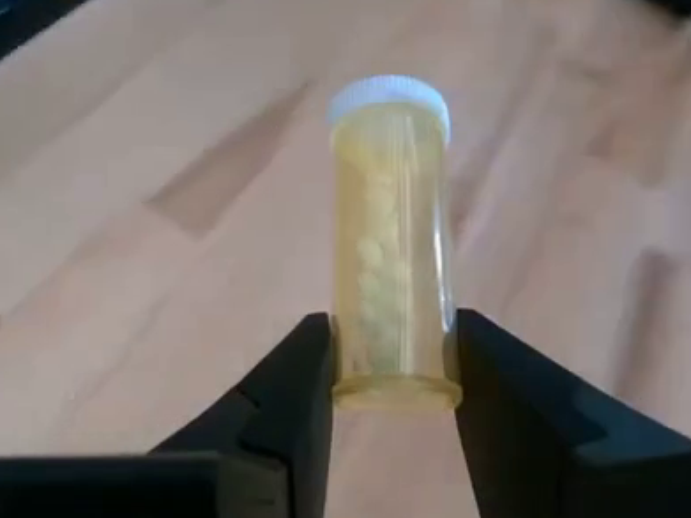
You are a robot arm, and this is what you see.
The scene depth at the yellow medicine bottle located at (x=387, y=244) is 102 millimeters.
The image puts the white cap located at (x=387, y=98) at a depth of 116 millimeters.
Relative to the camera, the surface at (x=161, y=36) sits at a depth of 290 millimeters.
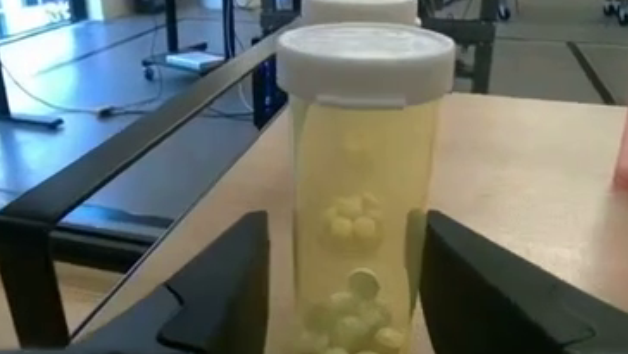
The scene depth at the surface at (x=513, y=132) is 227 millimeters.
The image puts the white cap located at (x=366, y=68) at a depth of 77 millimeters.
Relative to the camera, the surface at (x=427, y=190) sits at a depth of 91 millimeters.
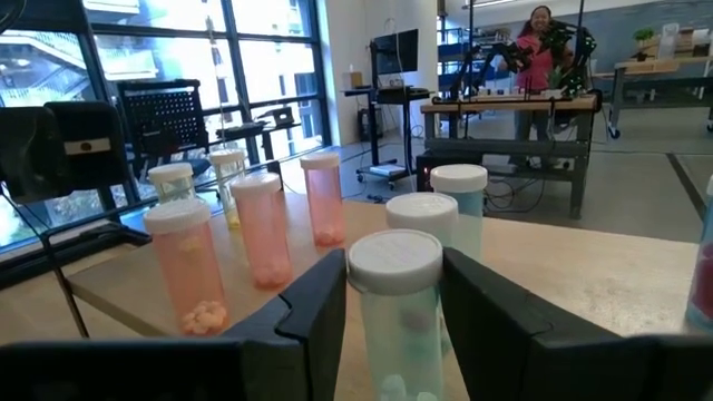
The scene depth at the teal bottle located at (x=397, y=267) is 94 millimeters.
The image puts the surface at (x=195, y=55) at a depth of 3702 millimeters.
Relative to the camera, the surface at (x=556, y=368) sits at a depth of 53 millimeters.
